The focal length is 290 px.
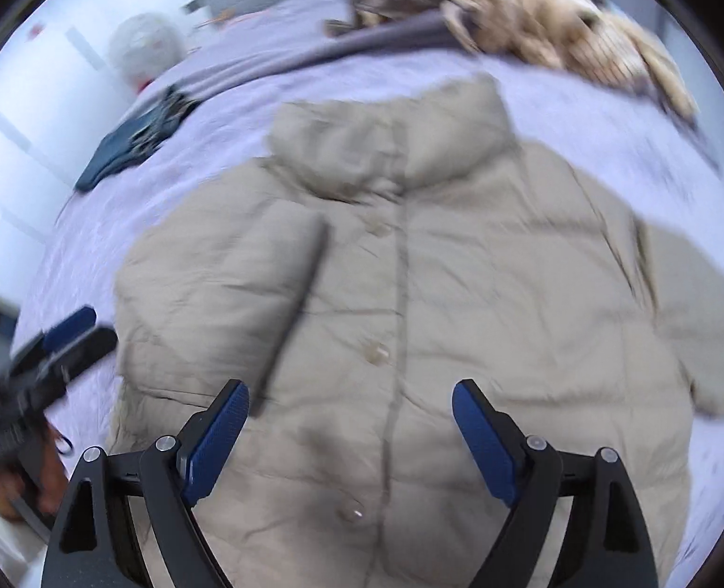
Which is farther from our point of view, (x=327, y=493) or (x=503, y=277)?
(x=503, y=277)

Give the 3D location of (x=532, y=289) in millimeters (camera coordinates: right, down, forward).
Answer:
(113, -4, 169)

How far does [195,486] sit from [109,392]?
0.300m

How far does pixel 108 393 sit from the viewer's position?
0.734 ft

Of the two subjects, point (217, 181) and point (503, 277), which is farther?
point (217, 181)

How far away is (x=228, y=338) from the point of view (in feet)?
0.570

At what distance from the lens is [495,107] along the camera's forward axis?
0.624 feet

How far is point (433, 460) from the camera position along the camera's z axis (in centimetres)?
14.3

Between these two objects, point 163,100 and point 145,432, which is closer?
point 145,432

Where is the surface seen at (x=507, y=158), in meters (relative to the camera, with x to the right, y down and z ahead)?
(0.119, -0.112, 0.198)

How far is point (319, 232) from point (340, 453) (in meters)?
0.153

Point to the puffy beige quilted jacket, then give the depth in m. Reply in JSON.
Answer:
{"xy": [451, 286], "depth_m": 0.184}

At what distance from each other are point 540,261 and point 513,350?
6.6 centimetres

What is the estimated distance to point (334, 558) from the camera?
11.3 centimetres

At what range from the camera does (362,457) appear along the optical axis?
151mm

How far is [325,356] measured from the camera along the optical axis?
0.178 meters

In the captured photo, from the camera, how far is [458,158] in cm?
20.6

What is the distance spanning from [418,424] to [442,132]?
0.214 m
